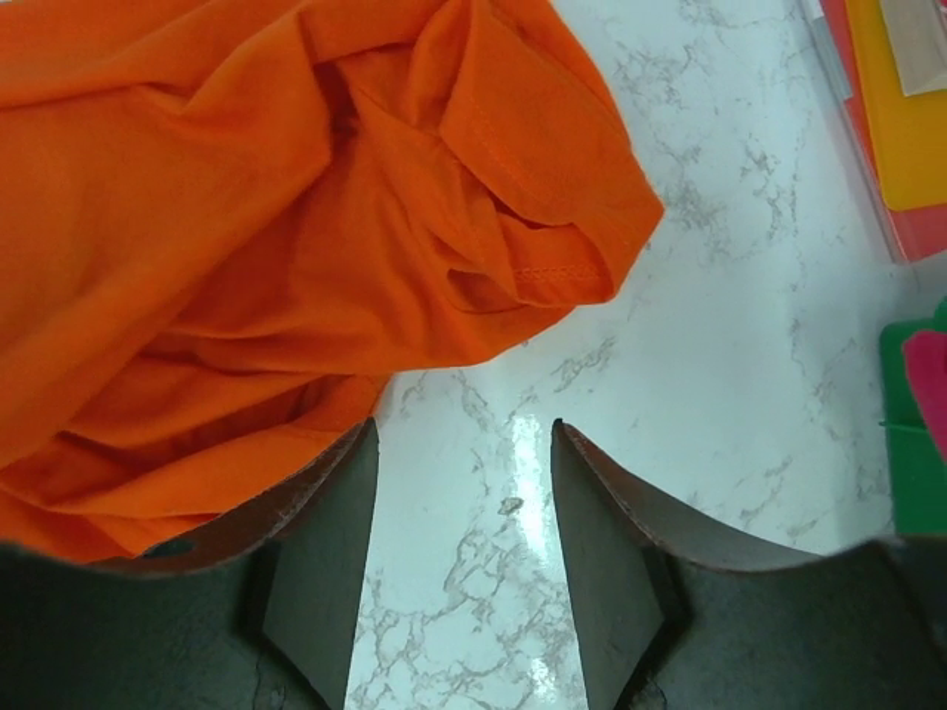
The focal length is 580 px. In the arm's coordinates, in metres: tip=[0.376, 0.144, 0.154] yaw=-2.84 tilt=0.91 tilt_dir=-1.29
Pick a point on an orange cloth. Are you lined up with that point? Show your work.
Orange cloth: at (274, 206)
Where the gripper would land if it went straight down: (458, 410)
Gap right in the image ~ -0.082 m
Gap up in the image ~ 0.094 m
Image right, in the arm's axes = (cos(yaw), sin(yaw)) = (cos(-2.84), sin(-2.84)) = (-0.955, -0.297)
Image up, in the arm's axes = (-sin(yaw), cos(yaw)) = (0.297, -0.955)
Move = gap right * image right + gap up * image up = -0.082 * (-0.955, -0.297) + 0.094 * (0.297, -0.955) = (0.106, -0.065) m
Target = tip + move = (0.376, 0.144) + (0.106, -0.065) = (0.482, 0.079) m
Length of the move = sqrt(0.106**2 + (-0.065)**2) = 0.124 m
Lined up (within 0.02 m)? 0.124 >= 0.02, so no
